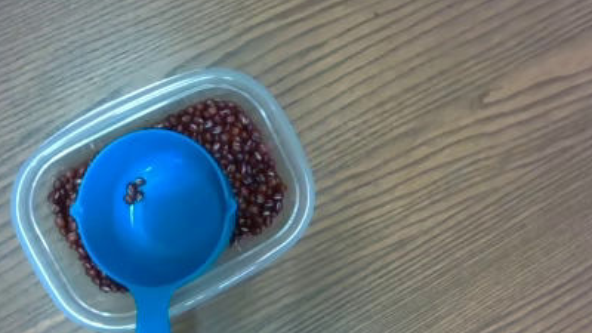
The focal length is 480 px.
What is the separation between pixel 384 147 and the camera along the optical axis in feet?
1.209

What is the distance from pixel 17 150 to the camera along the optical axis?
303 mm

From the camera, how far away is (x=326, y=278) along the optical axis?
0.354m

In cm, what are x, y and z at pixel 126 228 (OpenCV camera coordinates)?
(-9.9, 3.6, 27.2)

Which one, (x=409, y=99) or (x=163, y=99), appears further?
(x=409, y=99)

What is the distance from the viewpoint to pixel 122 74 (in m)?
0.322

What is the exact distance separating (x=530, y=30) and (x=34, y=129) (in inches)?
14.93

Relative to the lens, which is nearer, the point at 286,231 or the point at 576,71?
the point at 286,231

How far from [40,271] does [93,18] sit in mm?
176

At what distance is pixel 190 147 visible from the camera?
0.260 meters

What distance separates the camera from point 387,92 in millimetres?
371

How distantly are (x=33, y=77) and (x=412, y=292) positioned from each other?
31.2cm

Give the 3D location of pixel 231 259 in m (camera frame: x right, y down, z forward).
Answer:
(-0.037, 0.053, 0.270)

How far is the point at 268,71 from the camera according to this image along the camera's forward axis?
34.8 cm

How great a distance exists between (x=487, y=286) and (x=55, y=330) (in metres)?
0.324

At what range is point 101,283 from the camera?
0.276m

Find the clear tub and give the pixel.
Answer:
(40, 252)

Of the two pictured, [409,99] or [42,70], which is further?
[409,99]

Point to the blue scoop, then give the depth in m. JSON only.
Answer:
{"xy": [150, 206], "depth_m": 0.278}
